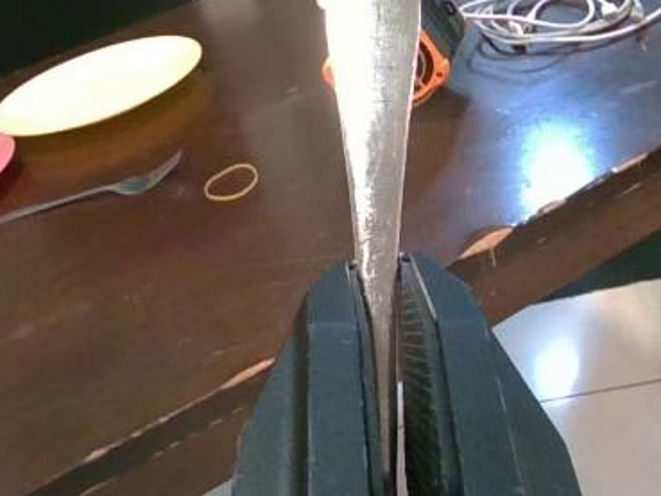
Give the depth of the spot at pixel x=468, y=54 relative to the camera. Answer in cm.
about 53.6 cm
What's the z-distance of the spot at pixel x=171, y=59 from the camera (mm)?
about 725 mm
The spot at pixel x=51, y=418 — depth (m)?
about 0.336 m
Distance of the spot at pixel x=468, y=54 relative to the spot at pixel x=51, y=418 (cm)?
about 38.1 cm
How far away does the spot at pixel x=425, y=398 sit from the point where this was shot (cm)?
about 8.0 cm
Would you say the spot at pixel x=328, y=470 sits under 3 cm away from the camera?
no
